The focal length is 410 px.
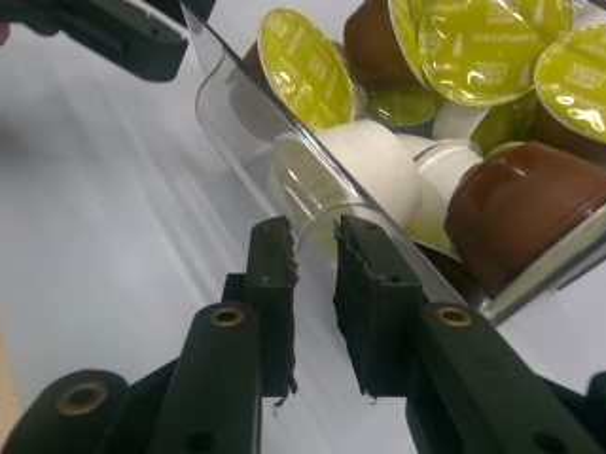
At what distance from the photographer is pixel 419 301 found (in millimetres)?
76

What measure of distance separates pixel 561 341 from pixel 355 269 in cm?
14.4

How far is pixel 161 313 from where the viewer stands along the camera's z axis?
0.19m

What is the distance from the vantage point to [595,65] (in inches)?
5.92

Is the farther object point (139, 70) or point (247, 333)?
point (139, 70)

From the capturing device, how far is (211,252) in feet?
0.66

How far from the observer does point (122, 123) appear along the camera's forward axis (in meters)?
0.25

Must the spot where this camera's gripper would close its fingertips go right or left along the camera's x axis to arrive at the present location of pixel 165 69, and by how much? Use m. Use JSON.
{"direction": "left", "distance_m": 0.054}

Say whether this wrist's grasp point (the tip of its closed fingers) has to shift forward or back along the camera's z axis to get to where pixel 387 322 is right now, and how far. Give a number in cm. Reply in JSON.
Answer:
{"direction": "back", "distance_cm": 3.7}

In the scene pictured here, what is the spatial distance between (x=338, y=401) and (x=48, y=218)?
0.575 feet

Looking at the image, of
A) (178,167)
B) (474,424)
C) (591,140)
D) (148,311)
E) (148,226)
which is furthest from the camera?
(178,167)

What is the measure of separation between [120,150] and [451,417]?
0.764ft

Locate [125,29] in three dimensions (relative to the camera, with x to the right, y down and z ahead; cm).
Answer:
(-6.1, -6.8, 13.6)

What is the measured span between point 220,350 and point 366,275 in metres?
0.03

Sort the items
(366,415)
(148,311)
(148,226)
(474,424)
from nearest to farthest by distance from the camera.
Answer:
1. (474,424)
2. (366,415)
3. (148,311)
4. (148,226)

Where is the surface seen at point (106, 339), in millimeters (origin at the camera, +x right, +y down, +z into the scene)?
(-88, 51, 180)

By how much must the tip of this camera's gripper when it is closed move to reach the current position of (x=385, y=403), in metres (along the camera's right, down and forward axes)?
(0.031, 0.065, 0.055)

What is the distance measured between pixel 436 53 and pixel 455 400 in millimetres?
155

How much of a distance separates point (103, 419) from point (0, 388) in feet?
0.59

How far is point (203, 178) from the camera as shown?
0.23m

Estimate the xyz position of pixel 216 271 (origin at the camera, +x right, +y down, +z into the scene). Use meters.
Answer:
(-0.042, 0.021, 0.197)

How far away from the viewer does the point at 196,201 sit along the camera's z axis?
218mm

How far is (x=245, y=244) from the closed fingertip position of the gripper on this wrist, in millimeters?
97

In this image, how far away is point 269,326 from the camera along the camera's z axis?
7.6 centimetres

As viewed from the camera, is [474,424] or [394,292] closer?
[474,424]

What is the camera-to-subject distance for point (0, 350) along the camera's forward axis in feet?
0.63
